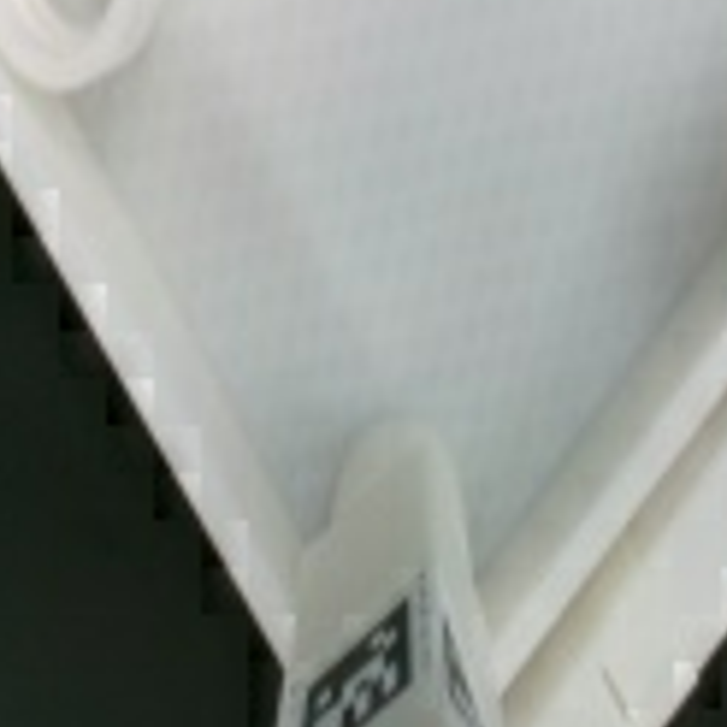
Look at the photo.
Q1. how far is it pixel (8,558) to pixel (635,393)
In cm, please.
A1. Roughly 15.4 cm.

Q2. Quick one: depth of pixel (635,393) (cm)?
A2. 21.7 cm from the camera.

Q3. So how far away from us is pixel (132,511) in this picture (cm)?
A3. Approximately 23.4 cm.

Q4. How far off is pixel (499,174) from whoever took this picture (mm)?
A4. Somewhere near 217 mm.

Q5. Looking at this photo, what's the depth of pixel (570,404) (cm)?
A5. 22.4 cm or so.

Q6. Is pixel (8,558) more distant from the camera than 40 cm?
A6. no

